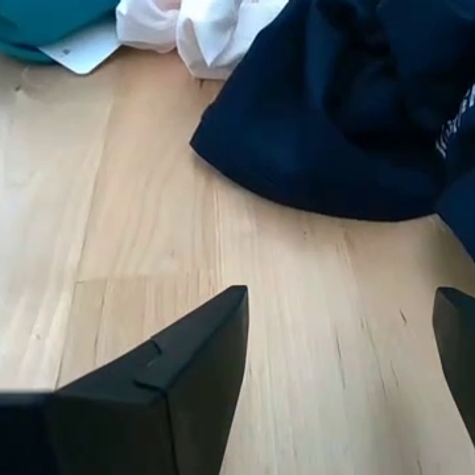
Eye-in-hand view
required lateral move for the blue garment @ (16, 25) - Left.
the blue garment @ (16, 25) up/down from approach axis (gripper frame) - Up: 8.0 centimeters.
